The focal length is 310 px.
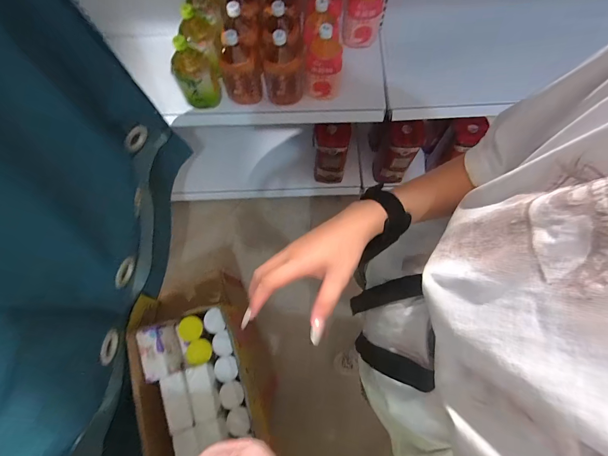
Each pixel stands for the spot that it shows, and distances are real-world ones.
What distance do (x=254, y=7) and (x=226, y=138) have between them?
536 mm

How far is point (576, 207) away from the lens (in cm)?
19.3

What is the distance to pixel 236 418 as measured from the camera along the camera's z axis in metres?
0.793

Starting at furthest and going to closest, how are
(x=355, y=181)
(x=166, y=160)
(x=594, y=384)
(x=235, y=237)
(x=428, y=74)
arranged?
(x=235, y=237) > (x=355, y=181) > (x=428, y=74) > (x=166, y=160) > (x=594, y=384)

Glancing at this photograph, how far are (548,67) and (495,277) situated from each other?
1.352m

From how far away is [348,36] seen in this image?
0.905 meters

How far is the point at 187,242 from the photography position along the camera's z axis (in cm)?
145.0

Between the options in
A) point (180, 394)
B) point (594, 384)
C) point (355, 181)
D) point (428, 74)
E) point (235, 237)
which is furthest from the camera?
point (235, 237)

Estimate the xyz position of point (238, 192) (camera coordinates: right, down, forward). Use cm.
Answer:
(-27.1, -14.7, 129.1)

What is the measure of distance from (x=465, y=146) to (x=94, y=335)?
1.166 m

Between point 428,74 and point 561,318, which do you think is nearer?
point 561,318

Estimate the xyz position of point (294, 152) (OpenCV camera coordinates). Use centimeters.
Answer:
(-4.0, -33.4, 137.5)

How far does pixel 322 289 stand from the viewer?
12.28 inches

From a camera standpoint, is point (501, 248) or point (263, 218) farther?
point (263, 218)

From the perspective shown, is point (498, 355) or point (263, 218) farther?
point (263, 218)

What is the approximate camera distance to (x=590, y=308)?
180mm

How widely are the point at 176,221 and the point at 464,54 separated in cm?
131.7

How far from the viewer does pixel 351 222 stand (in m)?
0.329

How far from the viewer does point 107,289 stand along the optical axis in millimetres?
687

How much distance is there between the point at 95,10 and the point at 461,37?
1131 mm

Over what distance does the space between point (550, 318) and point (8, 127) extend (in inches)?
29.02

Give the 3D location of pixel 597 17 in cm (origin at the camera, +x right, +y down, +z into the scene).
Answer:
(92.1, -66.0, 98.1)

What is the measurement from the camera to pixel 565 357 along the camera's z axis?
0.186m
